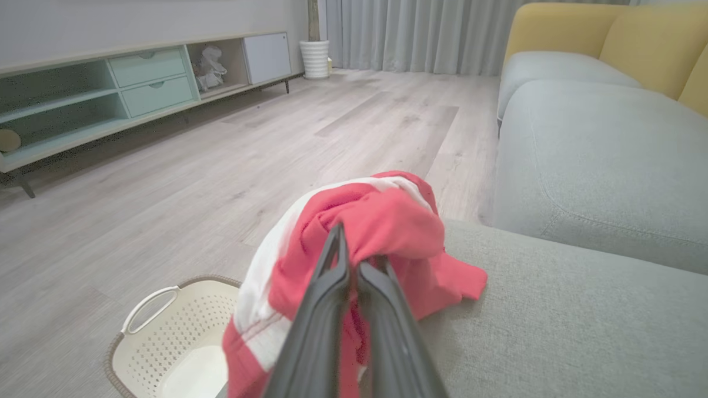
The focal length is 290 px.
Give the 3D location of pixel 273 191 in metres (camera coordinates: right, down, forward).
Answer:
(-0.328, -0.031, 1.172)

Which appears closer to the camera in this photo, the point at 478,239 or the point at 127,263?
the point at 478,239

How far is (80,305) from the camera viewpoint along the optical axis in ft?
2.318

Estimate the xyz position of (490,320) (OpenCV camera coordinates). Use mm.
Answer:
(117, 104, 242)

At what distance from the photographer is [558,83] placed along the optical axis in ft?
3.724

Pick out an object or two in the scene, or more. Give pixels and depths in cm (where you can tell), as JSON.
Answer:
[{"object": "cream laundry basket", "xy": [169, 343], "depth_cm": 55.1}, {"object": "red garment", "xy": [386, 218]}, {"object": "wooden floor", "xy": [209, 159], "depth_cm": 146.0}]

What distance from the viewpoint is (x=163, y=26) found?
1834 millimetres

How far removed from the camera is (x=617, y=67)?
5.507 ft

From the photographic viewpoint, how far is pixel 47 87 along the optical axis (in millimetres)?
1289

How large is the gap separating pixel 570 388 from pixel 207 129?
2.071 m

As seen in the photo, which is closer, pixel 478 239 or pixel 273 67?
pixel 478 239

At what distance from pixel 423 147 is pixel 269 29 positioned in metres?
2.097

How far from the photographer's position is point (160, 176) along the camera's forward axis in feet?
4.305

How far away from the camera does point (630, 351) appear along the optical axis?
0.210 metres

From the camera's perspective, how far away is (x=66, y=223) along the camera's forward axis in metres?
1.012

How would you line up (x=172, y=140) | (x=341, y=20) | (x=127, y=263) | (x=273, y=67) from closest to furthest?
1. (x=127, y=263)
2. (x=172, y=140)
3. (x=273, y=67)
4. (x=341, y=20)

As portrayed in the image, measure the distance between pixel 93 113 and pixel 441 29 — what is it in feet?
10.675

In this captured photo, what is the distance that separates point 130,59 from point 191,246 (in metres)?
1.174
